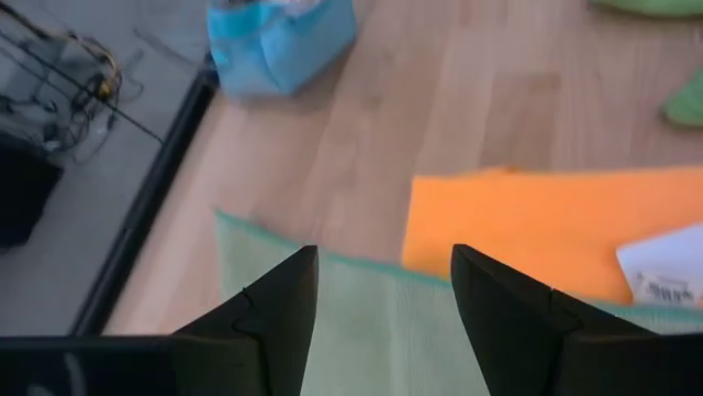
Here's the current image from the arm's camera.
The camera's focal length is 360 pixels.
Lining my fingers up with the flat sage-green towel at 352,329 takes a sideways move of 1.2 centimeters left.
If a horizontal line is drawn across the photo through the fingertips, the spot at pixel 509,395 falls below it.
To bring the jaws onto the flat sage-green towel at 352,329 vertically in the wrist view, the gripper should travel 11.4 centimeters down.
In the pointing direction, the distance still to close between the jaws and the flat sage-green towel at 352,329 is 10.6 centimeters.
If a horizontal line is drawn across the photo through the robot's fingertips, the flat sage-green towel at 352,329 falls below it.
